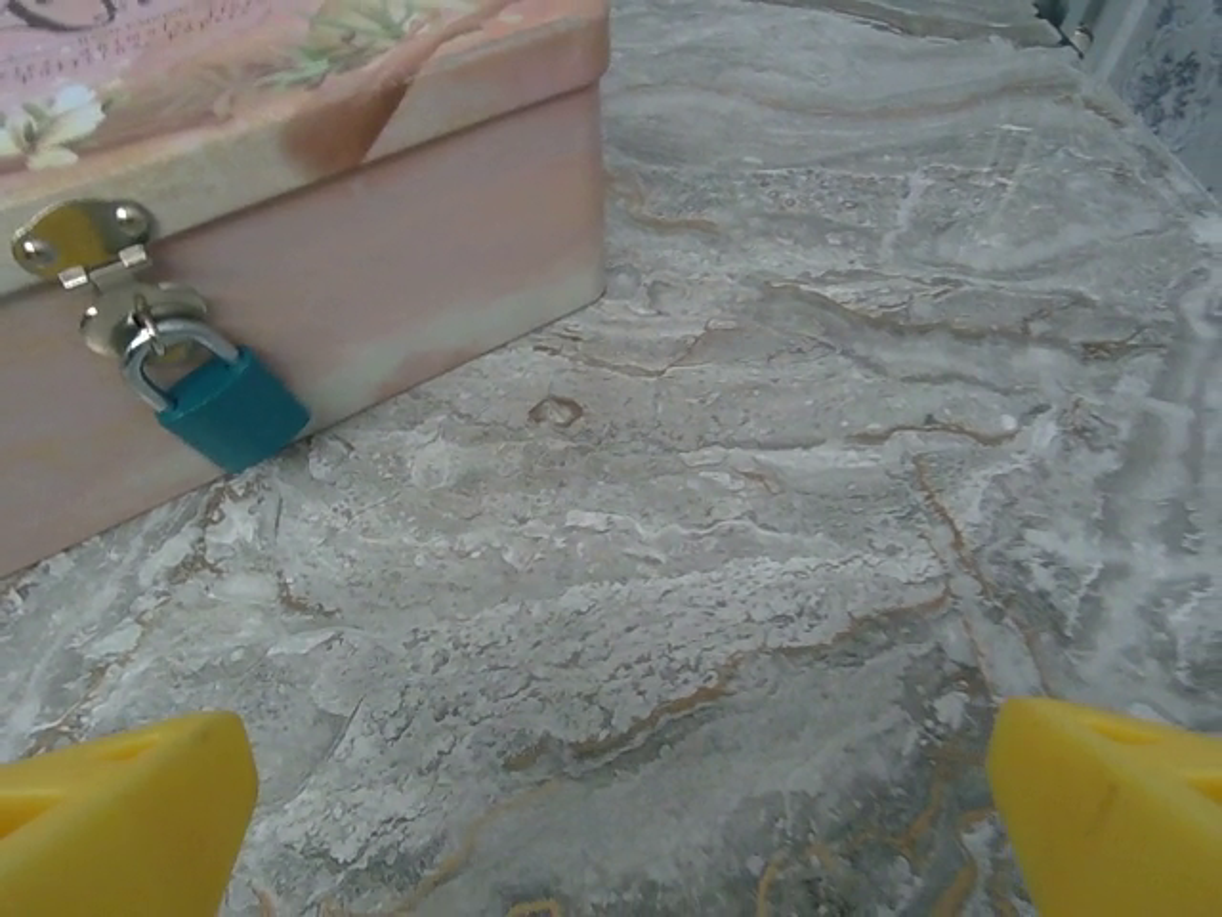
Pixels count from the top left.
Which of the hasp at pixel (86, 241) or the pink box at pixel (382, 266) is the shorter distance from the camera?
the hasp
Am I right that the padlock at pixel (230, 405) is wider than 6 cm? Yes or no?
no
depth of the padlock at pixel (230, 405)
16.7 cm
